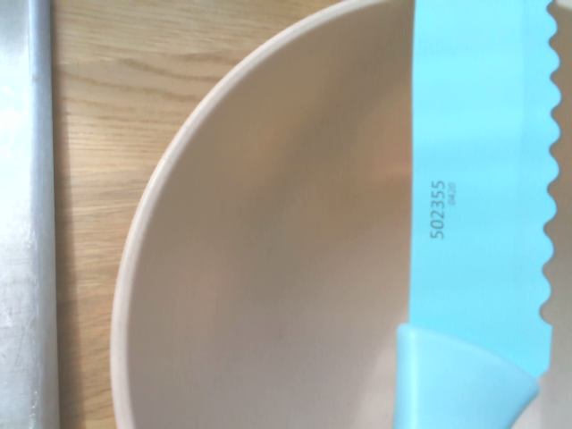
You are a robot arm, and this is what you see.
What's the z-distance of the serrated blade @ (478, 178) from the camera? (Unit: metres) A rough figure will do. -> About 0.13 metres
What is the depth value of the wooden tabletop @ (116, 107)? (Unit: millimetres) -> About 237 millimetres
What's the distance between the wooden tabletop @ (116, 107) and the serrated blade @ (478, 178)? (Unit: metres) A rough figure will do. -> About 0.16 metres
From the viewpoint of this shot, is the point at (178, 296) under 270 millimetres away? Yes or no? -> Yes
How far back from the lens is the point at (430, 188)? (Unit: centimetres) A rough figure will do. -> About 13 centimetres
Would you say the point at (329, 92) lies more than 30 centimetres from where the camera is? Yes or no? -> No
